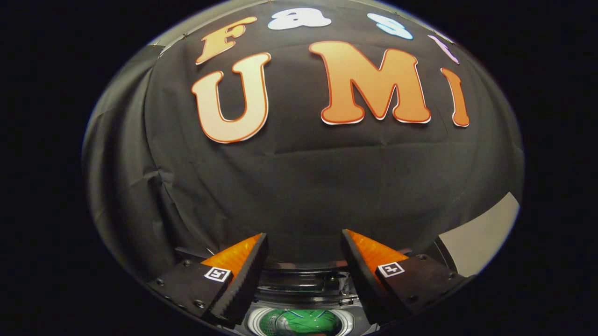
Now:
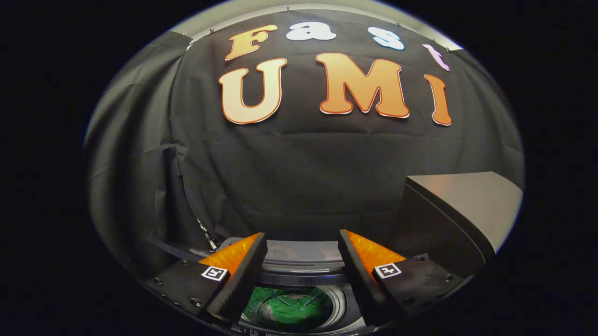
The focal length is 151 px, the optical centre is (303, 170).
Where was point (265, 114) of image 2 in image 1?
[251, 129]
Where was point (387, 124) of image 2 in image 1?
[405, 133]
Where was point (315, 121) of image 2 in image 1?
[316, 134]
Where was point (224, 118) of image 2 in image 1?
[205, 136]
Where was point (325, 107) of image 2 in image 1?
[328, 115]
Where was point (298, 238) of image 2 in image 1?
[306, 255]
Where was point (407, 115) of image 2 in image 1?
[428, 118]
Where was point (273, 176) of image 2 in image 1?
[272, 200]
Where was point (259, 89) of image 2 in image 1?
[239, 97]
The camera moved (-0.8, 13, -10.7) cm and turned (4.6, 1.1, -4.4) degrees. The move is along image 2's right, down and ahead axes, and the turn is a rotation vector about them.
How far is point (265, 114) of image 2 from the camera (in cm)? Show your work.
Same point in image 1: (251, 129)
Lens distortion: too large to triangulate
Depth ≈ 54.8 cm
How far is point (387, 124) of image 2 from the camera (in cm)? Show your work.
Same point in image 1: (405, 133)
Lens distortion: too large to triangulate
Depth ≈ 50.5 cm
